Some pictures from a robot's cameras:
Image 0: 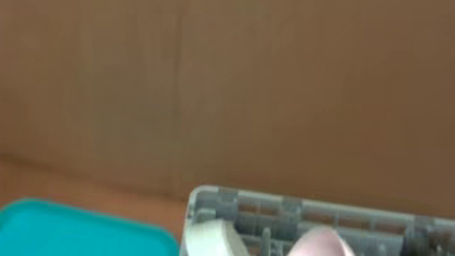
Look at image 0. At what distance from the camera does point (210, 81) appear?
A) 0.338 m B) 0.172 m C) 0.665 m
C
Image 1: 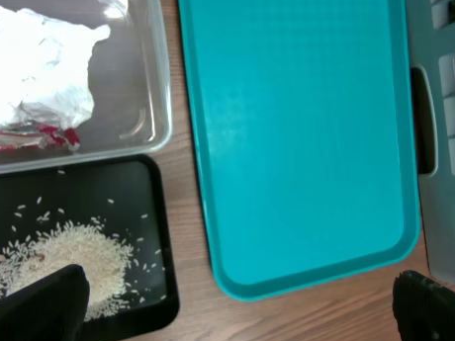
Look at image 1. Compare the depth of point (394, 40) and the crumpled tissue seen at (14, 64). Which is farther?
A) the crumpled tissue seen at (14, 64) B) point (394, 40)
B
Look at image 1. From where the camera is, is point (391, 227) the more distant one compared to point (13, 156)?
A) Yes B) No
A
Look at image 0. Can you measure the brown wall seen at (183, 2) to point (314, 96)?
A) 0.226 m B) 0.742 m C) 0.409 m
A
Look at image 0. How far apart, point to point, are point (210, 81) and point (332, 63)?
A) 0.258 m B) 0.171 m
B
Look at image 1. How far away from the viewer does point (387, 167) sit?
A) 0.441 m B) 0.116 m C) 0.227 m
A
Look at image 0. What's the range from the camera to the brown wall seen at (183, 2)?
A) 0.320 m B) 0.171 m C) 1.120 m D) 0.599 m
D
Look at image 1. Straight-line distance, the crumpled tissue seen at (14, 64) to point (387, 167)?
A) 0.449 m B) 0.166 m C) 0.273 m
A
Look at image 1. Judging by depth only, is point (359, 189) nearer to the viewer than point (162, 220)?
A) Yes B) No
B
